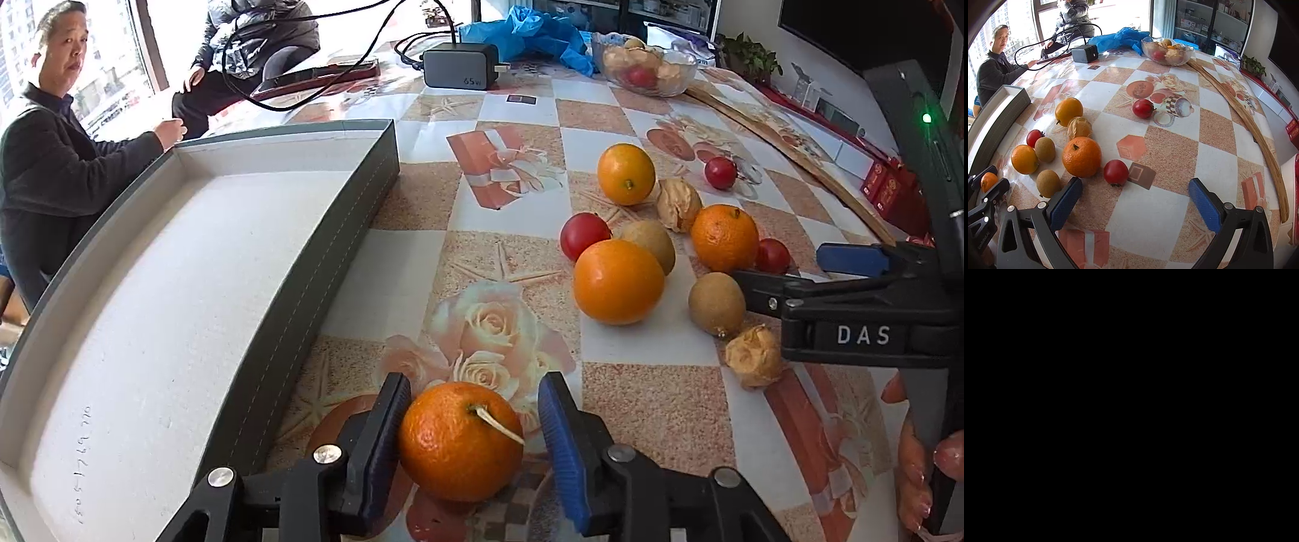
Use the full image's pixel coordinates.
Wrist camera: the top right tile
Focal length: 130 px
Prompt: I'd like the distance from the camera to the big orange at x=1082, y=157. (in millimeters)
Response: 96 millimeters

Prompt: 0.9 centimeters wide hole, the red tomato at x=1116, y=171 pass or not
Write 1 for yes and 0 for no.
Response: 0

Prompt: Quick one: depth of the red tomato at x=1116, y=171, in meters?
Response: 0.101 meters

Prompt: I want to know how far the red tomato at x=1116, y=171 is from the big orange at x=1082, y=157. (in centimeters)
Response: 3.0 centimeters

